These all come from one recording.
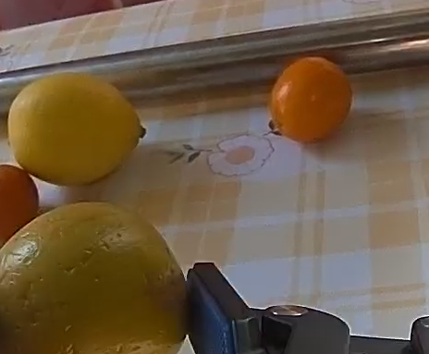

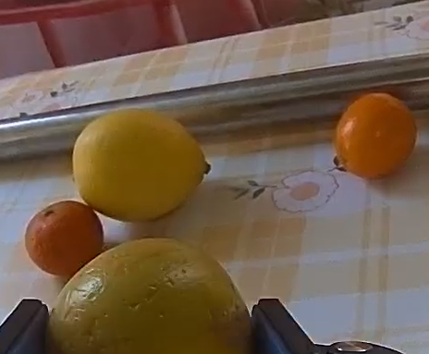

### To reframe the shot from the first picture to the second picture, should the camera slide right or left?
left

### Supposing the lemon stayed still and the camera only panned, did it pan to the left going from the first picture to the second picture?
yes

